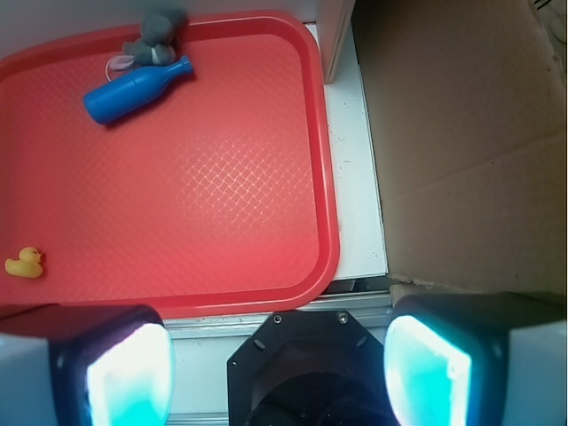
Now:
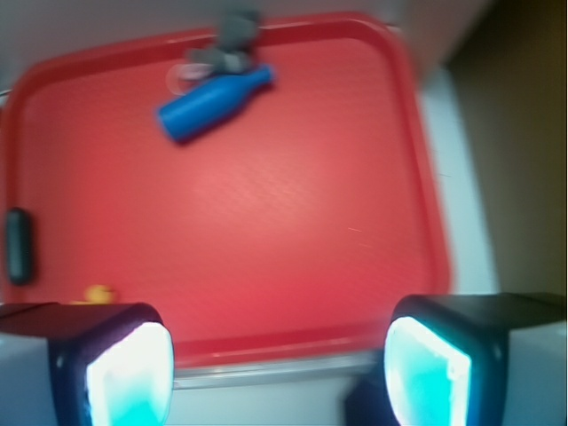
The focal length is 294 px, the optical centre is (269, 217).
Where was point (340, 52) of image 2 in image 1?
[257, 47]
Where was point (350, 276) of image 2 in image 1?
[250, 249]
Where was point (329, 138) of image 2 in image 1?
[240, 124]
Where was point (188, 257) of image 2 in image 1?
[108, 227]
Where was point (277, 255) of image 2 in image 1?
[186, 228]
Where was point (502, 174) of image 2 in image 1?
[393, 160]
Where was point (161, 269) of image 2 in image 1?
[84, 236]
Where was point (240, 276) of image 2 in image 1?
[152, 245]
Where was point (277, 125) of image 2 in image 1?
[194, 112]
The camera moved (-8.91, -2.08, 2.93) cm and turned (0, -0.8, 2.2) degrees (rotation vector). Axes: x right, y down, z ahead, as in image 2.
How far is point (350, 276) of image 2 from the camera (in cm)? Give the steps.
Match in image 1: (250, 249)
Lens distortion: small
Corrected for the turn = (250, 249) rotated by (0, 0.8, -2.2) degrees = (255, 250)
Shift in x = 255 - 350 = -95 px
Pixels from centre = 255 - 269 = -14 px
Depth = (focal length · move right - pixels from centre · move ahead) / shift = (294 · (-8.91) - (-14) · 2.93) / (-95) = (-2619.54 - (-41.02)) / (-95) = -2578.52 / (-95) = 27.1 cm
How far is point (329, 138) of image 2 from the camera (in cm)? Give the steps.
Match in image 1: (240, 124)
Lens distortion: small
Corrected for the turn = (240, 124) rotated by (0, 0.8, -2.2) degrees = (241, 125)
Shift in x = 241 - 329 = -88 px
Pixels from centre = 241 - 269 = -28 px
Depth = (focal length · move right - pixels from centre · move ahead) / shift = (294 · (-8.91) - (-28) · 2.93) / (-88) = (-2619.54 - (-82.04)) / (-88) = -2537.5 / (-88) = 28.8 cm
